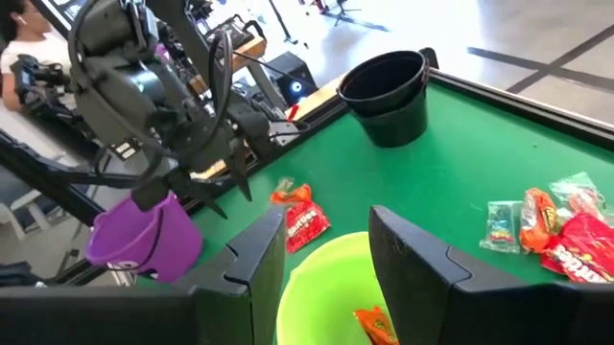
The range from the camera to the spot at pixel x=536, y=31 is 204.9 cm.
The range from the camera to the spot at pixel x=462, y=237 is 38.1 cm.
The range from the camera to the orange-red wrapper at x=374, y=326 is 33.6 cm.
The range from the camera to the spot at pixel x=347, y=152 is 60.2 cm.
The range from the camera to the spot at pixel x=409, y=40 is 277.0 cm.
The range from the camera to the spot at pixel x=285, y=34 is 419.0 cm.
